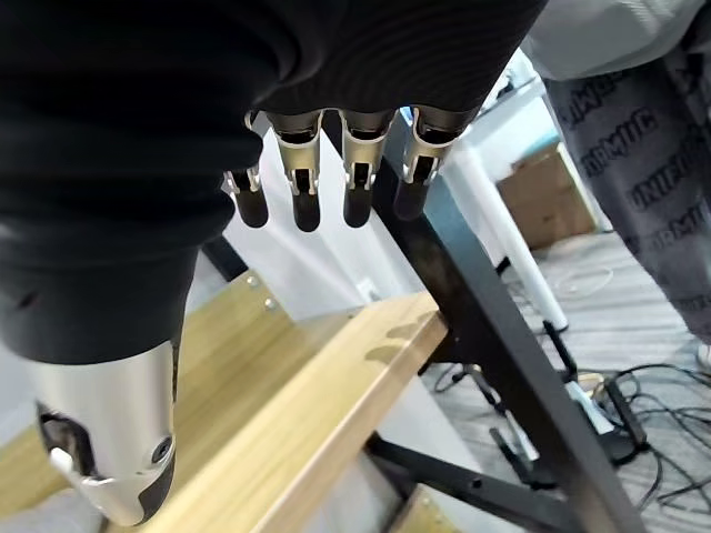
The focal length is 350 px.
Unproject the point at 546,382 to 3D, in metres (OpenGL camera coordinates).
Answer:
(0.112, -0.054, -0.191)

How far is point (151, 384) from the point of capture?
6.9cm

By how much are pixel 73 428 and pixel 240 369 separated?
1.204 ft

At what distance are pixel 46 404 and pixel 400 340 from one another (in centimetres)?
17.7

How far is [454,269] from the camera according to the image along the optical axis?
178 mm

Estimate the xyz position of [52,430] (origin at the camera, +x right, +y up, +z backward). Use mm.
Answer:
(-53, -27, -65)

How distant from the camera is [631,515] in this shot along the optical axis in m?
0.210

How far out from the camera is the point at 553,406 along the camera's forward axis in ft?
0.622

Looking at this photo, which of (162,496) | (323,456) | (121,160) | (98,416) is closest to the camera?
(121,160)

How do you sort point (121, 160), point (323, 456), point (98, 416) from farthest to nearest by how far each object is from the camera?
point (323, 456), point (98, 416), point (121, 160)

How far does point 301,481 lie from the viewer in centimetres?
16.5

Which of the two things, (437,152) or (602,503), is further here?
(602,503)

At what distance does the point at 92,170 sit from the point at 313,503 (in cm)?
17.0

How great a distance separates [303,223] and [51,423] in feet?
0.378

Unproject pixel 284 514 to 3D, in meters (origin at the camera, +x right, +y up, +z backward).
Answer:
(-0.024, -0.104, -0.158)

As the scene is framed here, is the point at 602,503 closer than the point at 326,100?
No

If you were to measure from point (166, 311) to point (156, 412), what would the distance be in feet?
0.084

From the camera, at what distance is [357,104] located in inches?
3.13

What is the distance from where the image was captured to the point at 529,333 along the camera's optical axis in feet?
0.638

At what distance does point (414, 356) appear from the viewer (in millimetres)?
203

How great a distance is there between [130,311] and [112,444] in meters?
0.032

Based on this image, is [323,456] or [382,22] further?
[323,456]

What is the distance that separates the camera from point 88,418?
2.56 inches
